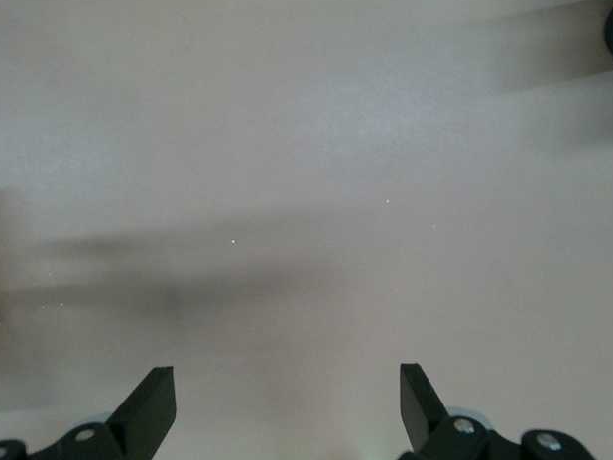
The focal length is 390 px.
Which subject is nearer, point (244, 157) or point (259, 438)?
point (244, 157)

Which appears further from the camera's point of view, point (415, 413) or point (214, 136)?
point (214, 136)

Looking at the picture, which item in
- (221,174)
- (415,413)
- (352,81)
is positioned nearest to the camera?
(415,413)

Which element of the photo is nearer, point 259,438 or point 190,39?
point 190,39

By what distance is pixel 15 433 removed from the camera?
69.2cm

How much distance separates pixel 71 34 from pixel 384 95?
0.460 m

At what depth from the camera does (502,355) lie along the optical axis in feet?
2.016

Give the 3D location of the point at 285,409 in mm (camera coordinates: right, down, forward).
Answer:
(-36, 309, 654)

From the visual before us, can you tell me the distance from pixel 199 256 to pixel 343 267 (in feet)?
0.747

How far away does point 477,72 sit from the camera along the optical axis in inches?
21.15

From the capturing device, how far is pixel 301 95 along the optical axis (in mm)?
557

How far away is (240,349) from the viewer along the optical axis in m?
0.637

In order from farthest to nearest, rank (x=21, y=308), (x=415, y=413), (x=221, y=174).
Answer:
(x=21, y=308) > (x=221, y=174) > (x=415, y=413)

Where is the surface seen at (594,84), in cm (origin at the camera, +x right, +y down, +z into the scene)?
(40.6, -20.5, 53.1)

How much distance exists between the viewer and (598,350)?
60.4cm

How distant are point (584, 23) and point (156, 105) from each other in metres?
0.614

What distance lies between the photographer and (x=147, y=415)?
12.5cm

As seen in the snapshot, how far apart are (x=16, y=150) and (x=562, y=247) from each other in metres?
0.852

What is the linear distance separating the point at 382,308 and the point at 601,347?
0.359 m

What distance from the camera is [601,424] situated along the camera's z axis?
62.8 cm

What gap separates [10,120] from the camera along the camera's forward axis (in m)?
0.586

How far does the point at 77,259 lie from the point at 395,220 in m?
0.510

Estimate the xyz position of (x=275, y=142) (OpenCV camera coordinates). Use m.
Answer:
(-0.046, -0.130, 0.571)
